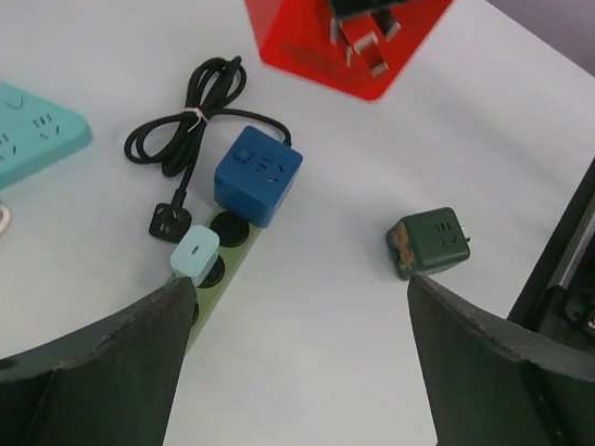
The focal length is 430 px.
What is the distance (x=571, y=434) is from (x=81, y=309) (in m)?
0.406

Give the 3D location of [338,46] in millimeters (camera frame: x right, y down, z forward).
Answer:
(15, -65, 156)

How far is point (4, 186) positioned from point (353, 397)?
0.389 metres

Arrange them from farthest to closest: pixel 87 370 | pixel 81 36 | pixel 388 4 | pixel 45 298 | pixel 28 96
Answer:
pixel 81 36 → pixel 28 96 → pixel 45 298 → pixel 388 4 → pixel 87 370

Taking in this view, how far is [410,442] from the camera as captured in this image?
0.389 m

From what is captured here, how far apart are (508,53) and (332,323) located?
465 mm

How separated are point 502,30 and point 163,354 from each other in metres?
0.674

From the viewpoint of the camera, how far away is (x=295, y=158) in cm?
37.6

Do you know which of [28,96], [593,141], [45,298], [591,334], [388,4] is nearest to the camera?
[388,4]

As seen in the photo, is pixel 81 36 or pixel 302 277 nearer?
pixel 302 277

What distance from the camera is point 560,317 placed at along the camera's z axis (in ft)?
1.493

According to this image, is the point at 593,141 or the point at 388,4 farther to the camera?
the point at 593,141

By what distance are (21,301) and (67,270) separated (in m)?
0.045

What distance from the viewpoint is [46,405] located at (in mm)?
65

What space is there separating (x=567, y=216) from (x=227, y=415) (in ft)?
1.507

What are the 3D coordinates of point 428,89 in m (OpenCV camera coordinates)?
(0.169, -0.172, 0.548)

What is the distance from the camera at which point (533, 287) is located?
0.475 meters

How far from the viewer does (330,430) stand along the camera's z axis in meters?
0.381

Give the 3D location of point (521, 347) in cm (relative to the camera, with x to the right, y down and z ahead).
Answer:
(4.5, 2.5, 8.3)

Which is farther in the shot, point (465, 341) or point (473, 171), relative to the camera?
point (473, 171)

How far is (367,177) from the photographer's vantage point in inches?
19.10

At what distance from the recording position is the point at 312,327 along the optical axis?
0.413 m

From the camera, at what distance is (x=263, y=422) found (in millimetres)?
375
